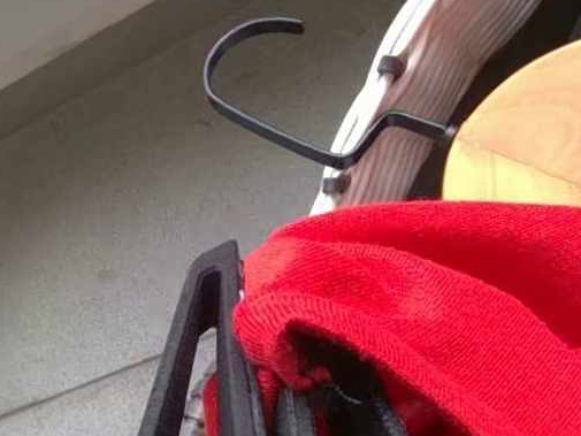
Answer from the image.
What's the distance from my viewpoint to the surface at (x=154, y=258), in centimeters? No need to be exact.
65
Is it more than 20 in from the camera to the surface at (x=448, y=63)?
nope
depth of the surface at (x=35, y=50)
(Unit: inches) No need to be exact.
21
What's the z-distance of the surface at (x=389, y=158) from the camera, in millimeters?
271
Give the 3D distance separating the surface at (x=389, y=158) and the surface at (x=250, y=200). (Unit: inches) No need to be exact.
15
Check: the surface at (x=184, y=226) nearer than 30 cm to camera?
nope
